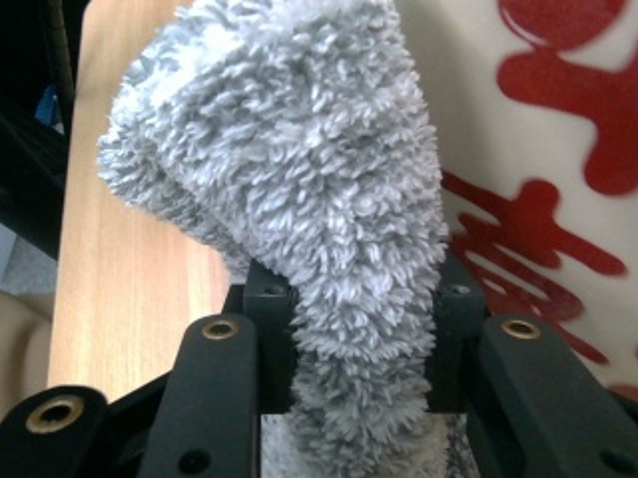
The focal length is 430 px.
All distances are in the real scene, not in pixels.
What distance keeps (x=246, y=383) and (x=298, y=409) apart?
0.090 feet

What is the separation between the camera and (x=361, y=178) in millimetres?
75

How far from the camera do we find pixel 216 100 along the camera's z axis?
0.073 meters

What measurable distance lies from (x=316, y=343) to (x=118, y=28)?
0.316 metres

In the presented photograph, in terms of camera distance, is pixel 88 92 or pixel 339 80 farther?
pixel 88 92

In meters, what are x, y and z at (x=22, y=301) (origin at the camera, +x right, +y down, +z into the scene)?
(-0.178, 0.038, 0.253)

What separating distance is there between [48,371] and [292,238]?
18.5 centimetres

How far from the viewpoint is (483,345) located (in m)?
0.073

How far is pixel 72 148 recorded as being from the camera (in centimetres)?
26.6

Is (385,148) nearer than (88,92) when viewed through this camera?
Yes

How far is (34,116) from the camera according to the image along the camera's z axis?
1.241 meters

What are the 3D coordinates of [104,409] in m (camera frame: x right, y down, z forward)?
(-0.030, 0.024, 0.059)

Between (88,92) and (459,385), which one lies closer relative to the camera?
(459,385)

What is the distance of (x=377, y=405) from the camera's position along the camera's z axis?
8.2 cm

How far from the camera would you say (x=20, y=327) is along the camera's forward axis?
0.231 metres

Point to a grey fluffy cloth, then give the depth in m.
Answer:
[288, 170], 0.075 m

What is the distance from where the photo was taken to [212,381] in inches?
2.39

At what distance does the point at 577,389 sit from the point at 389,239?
0.036 metres
